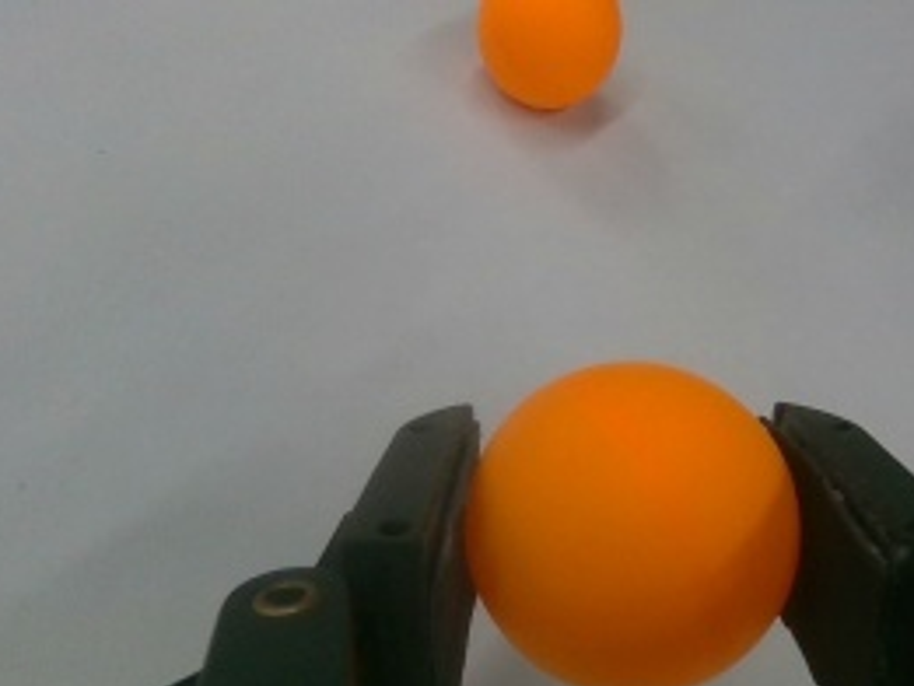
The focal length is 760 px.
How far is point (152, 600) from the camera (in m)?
0.134
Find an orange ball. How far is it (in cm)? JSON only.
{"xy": [635, 498], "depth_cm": 6.8}
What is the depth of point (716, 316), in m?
0.198
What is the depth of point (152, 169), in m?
0.180
